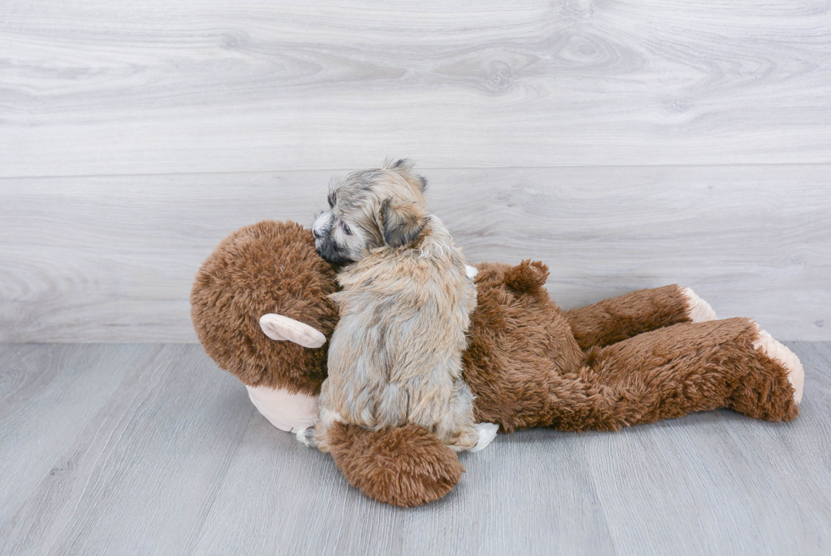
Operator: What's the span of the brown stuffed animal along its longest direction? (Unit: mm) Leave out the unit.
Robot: 612
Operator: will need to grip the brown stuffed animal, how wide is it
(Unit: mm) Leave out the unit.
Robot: 237
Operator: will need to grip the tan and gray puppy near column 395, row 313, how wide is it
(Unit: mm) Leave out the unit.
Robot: 125
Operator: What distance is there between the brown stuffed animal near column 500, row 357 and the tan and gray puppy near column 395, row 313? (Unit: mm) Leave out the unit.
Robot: 141
